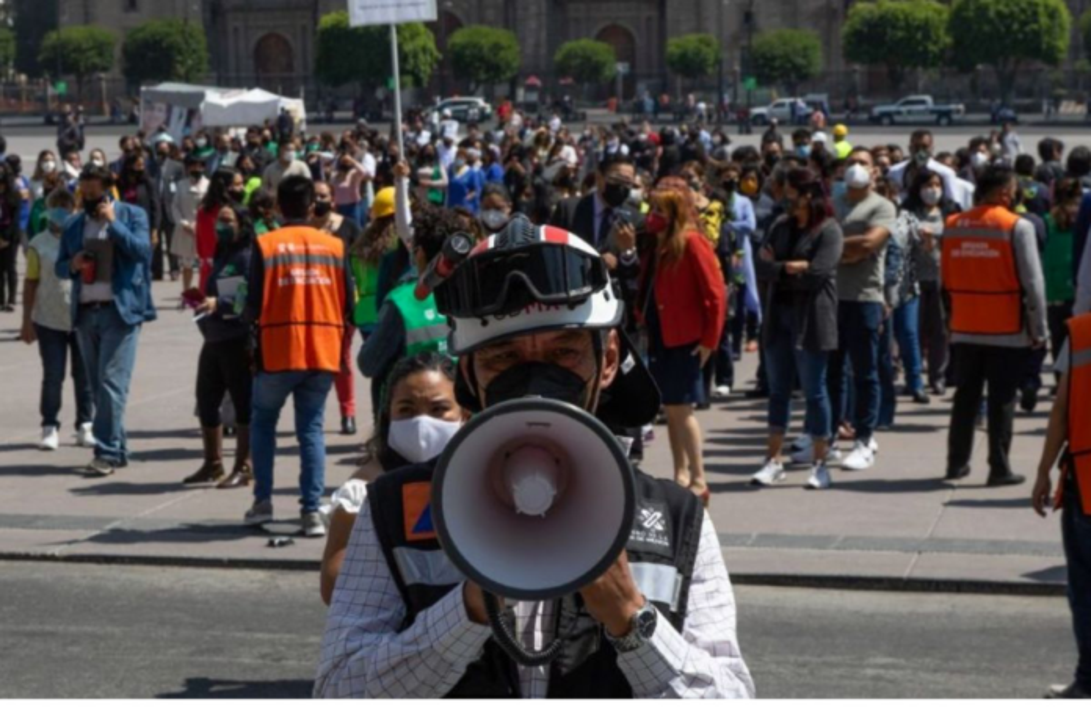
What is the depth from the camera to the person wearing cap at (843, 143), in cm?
2120.3
